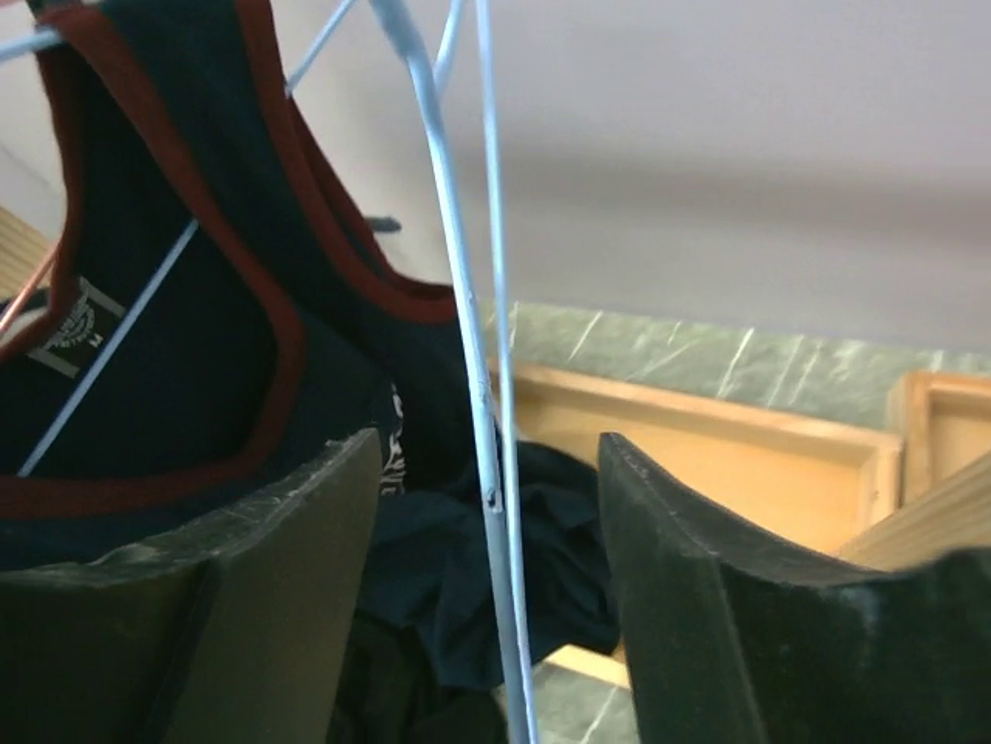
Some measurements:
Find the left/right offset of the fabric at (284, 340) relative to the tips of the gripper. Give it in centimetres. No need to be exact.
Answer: Taken left-right from the claw, the fabric at (284, 340) is located 12 centimetres left.
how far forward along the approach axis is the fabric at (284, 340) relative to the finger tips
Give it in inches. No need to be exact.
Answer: Projected onto the approach axis, the distance from the fingertips to the fabric at (284, 340) comes to 6 inches.
